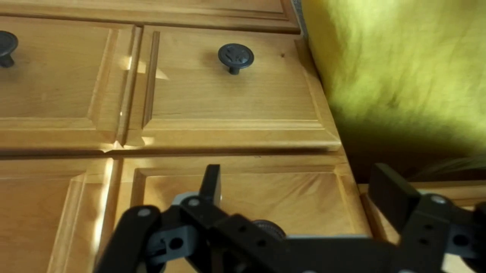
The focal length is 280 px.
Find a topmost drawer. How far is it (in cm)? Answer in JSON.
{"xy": [267, 15], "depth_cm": 31.3}
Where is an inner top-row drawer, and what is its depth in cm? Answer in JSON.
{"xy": [105, 91], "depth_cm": 22.3}
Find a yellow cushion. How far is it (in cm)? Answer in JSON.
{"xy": [399, 48], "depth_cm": 22.5}
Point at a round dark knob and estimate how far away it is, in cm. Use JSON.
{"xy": [235, 54], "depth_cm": 23.8}
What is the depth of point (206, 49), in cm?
26.7
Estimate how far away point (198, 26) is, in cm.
29.1
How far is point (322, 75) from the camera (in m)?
0.269
